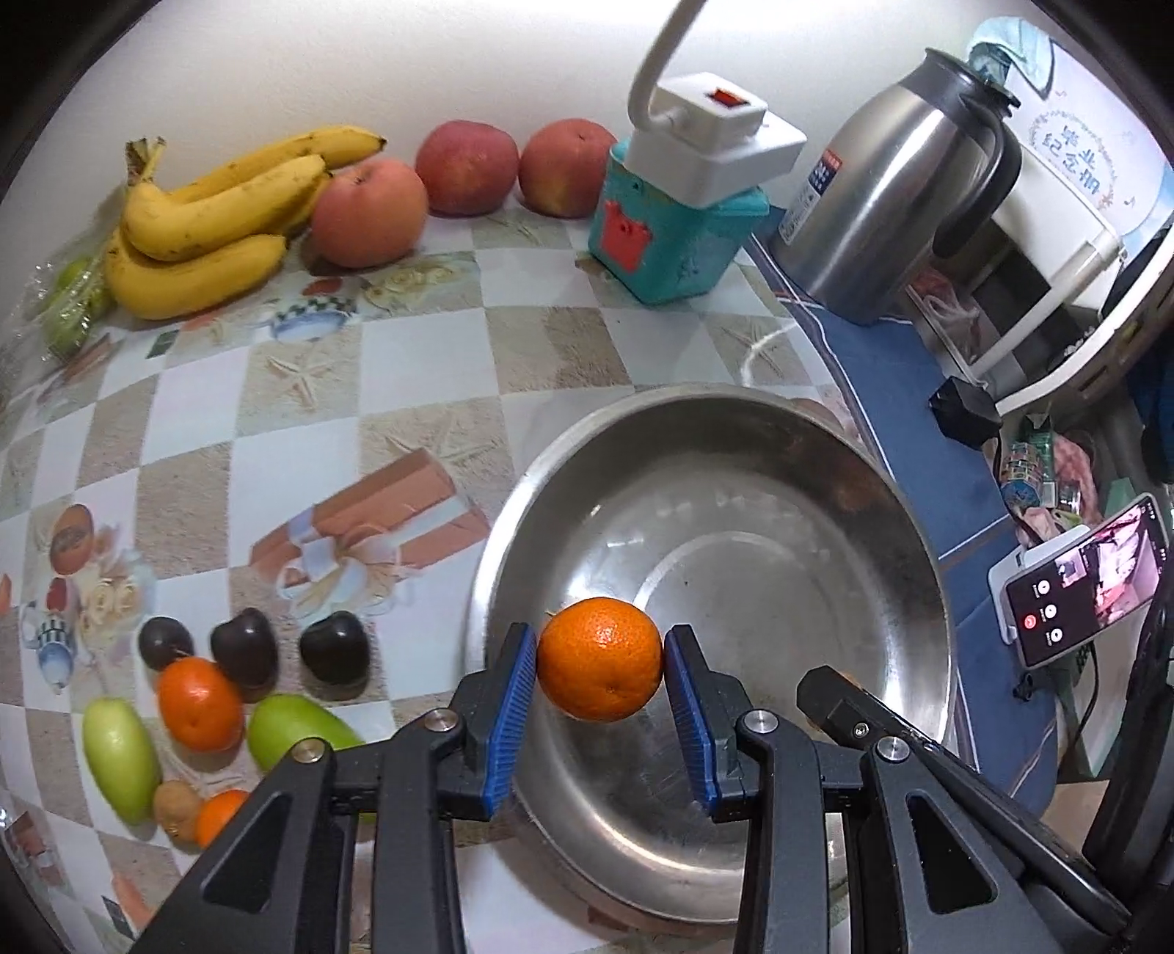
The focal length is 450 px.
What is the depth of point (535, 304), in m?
0.225
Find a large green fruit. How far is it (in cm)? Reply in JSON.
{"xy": [283, 720], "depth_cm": 10.4}
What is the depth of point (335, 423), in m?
0.173
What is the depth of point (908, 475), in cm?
25.3
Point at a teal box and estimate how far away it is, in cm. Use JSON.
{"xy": [666, 249], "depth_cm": 20.8}
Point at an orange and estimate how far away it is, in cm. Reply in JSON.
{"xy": [601, 647], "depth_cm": 11.0}
